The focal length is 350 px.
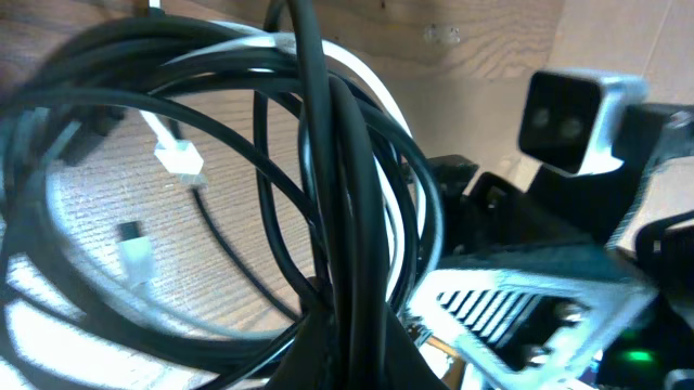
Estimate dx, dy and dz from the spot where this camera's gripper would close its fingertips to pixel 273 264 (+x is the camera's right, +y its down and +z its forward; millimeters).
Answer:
(-60, 22, 189)

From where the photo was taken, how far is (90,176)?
165 mm

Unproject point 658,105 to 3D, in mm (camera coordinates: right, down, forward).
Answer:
(123, -36, 138)

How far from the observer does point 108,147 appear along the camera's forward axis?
0.548ft

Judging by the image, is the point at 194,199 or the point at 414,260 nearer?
the point at 414,260

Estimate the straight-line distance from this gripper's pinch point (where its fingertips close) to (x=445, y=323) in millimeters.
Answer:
44

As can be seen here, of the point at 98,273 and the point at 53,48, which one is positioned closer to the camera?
the point at 53,48

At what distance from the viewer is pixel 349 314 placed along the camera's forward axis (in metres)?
0.075

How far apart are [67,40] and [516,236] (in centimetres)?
21.0

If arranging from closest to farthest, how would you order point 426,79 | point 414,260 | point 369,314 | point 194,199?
point 369,314, point 414,260, point 194,199, point 426,79

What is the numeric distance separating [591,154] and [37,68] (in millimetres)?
224

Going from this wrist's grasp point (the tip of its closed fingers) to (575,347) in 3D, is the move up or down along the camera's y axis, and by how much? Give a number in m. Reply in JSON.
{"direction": "down", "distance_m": 0.020}

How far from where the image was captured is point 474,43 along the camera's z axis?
1.457ft

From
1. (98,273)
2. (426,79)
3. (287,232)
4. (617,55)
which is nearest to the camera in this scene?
(98,273)

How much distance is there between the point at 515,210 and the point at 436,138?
28.7 centimetres

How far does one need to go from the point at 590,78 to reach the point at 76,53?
0.665 ft

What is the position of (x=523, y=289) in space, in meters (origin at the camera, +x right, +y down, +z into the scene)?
(0.058, 0.031, 0.117)

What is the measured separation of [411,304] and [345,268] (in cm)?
5.1

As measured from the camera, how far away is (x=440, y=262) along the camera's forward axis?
0.383 ft

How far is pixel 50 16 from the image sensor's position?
0.450 feet

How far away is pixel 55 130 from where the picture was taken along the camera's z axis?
5.69 inches

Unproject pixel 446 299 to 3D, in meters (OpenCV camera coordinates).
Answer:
(0.033, 0.035, 0.118)

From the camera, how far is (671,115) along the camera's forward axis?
12.8 cm

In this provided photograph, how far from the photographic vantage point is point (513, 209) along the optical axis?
0.173 m

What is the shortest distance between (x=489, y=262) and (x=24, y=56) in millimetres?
190

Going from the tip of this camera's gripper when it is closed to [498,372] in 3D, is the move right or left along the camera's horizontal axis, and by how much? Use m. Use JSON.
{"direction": "right", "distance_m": 0.055}

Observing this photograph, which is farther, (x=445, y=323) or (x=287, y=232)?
(x=287, y=232)
